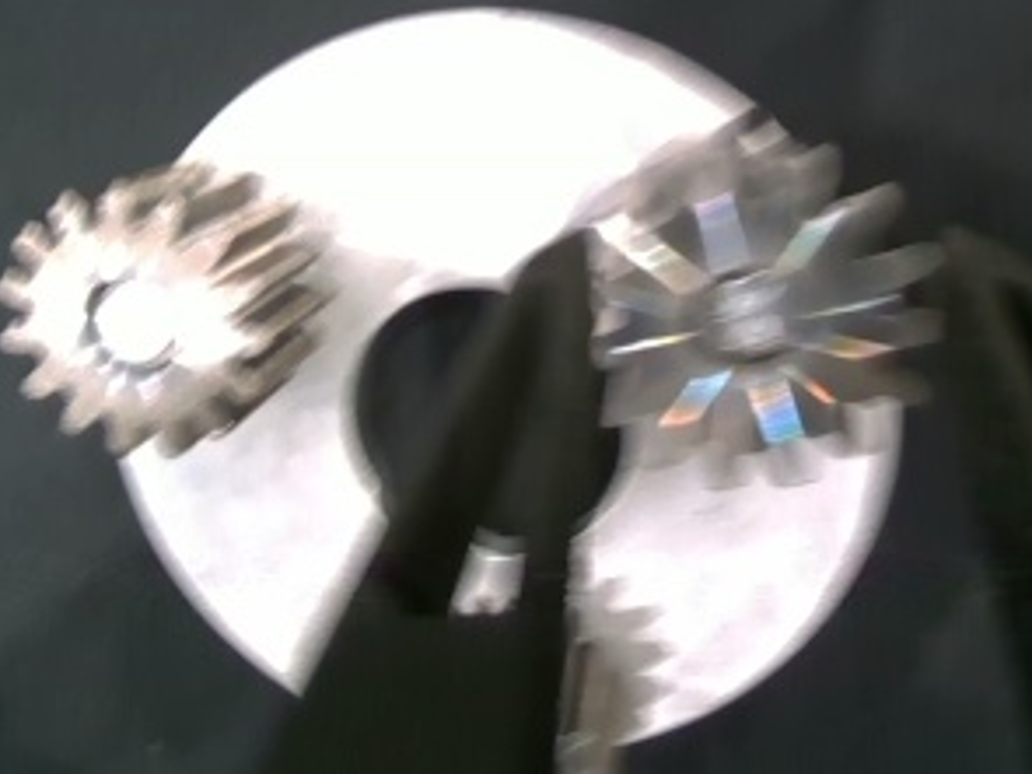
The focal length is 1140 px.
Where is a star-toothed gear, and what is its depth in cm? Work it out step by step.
Location: (166, 302)
Edges: (10, 351), (299, 279)
Apparent span = √((299 - 10)² + (351 - 279)²) = 298 px
Physical span ≈ 4.7 cm
Depth = focal length × physical span / apparent span = 1140 × 4.7 / 298 = 18.0 cm
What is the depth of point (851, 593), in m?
0.209
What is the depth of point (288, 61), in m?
0.186
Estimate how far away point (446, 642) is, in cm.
7.7
